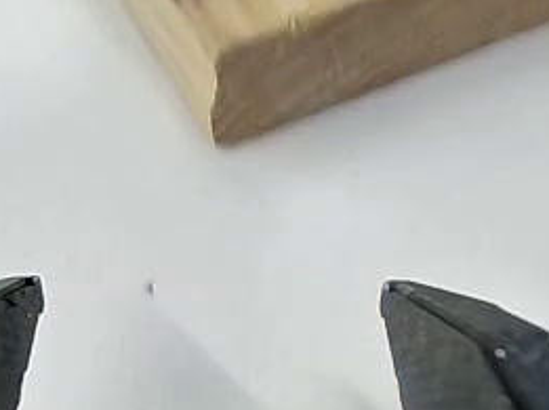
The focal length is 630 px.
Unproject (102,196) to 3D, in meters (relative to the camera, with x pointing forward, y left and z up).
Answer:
(0.140, 0.039, 0.002)

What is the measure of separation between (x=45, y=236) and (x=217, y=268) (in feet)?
0.128

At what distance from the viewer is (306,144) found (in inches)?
5.82

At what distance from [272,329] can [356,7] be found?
0.235 ft

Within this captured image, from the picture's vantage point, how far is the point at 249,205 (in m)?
0.138

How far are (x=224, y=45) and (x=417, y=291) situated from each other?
0.233 feet

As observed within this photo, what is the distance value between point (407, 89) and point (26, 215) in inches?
3.66

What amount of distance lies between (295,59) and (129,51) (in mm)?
50

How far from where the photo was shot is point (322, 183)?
0.140 metres

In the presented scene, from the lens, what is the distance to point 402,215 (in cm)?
13.4

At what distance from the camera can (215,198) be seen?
139mm

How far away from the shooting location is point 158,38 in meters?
0.161

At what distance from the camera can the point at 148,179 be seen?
0.143m

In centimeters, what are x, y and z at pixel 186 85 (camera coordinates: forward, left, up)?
(15.4, 2.1, 2.8)

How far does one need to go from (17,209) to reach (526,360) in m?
0.111

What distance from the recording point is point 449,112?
0.150 meters

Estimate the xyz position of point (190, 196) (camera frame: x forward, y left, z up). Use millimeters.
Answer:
(140, 19, 2)

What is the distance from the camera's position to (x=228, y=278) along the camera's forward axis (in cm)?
12.6
